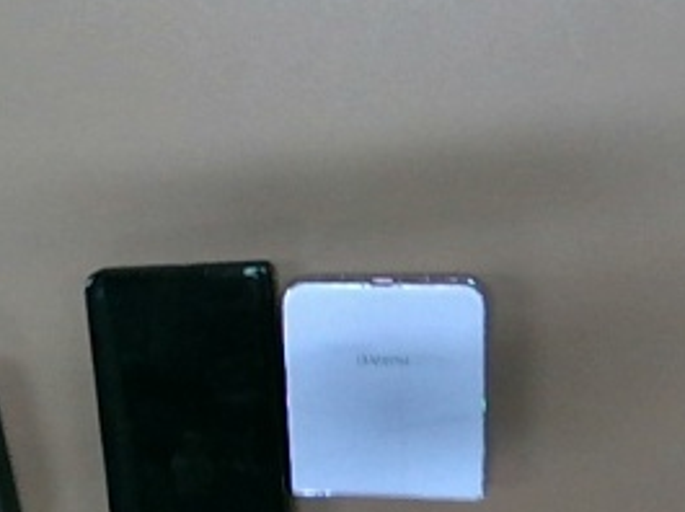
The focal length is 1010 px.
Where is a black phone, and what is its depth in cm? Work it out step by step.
Location: (187, 334)
Edge pixels: (106, 465), (289, 448)
Apparent size = sqrt((289 - 106)**2 + (465 - 448)**2) = 184 px
True size ~ 7.2 cm
Distance from the camera = focal length * true size / apparent size = 1010 * 7.2 / 184 = 39.5 cm
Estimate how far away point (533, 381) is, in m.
0.386
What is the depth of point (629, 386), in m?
0.384
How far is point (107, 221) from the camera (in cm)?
38.2
